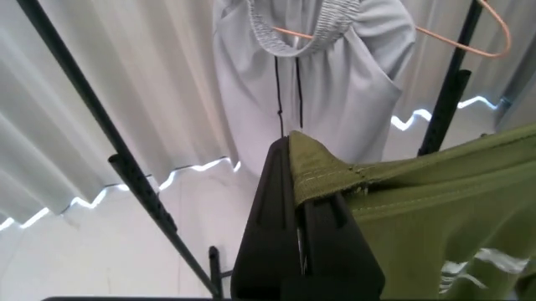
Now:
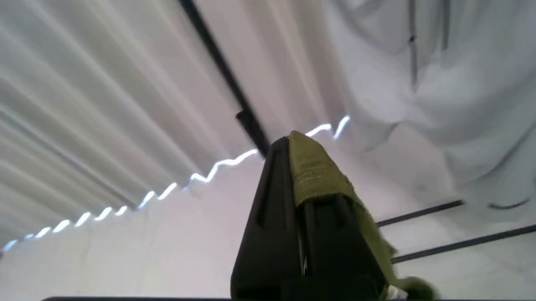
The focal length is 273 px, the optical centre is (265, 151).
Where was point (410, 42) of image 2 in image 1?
[279, 114]
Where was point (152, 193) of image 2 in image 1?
[11, 220]
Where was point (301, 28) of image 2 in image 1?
[209, 66]
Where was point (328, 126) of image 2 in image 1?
[228, 159]
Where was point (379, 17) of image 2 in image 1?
[260, 85]
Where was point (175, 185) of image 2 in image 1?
[47, 211]
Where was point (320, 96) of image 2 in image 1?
[223, 131]
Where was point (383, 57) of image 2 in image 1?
[262, 119]
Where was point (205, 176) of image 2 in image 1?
[89, 201]
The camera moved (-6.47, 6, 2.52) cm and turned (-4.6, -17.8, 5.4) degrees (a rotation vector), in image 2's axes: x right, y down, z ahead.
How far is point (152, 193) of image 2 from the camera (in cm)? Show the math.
Same point in image 1: (11, 220)
Lens distortion: small
Corrected for the turn = (11, 220) rotated by (4.6, 17.8, -5.4) degrees = (144, 202)
Disparity in y = 202 - 193 = 9 px, too small to triangulate
Estimated depth ~ 167.1 cm
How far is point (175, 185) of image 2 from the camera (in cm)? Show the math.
Same point in image 1: (47, 211)
Lens distortion: small
Corrected for the turn = (47, 211) rotated by (4.6, 17.8, -5.4) degrees = (167, 194)
Disparity in y = 194 - 185 = 9 px, too small to triangulate
Estimated depth ~ 165.1 cm
